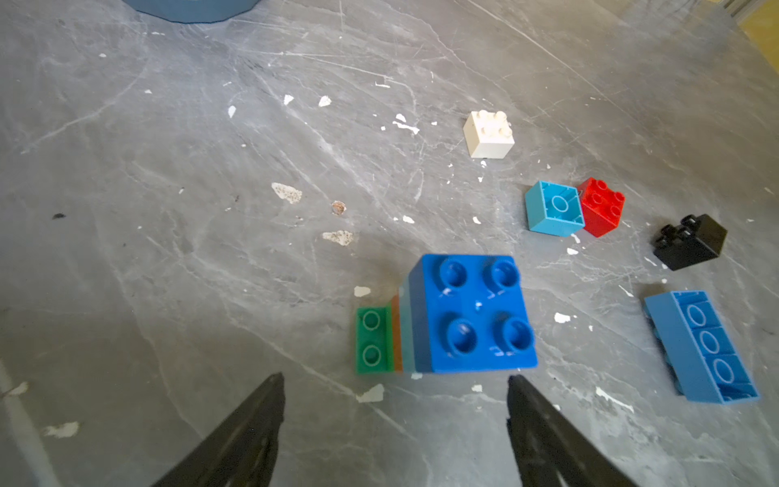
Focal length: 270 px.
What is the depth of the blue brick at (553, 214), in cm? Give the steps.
Physical size ≈ 3.8 cm
Edge pixels: (550, 234), (559, 185)
Size in the image = √((559 − 550)² + (234 − 185)²) = 50 px
Depth = focal length × physical size ÷ size in the image = 270 × 3.8 ÷ 50 = 20.5 cm
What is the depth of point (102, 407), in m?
0.129
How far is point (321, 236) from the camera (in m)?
0.182
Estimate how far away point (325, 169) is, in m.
0.204
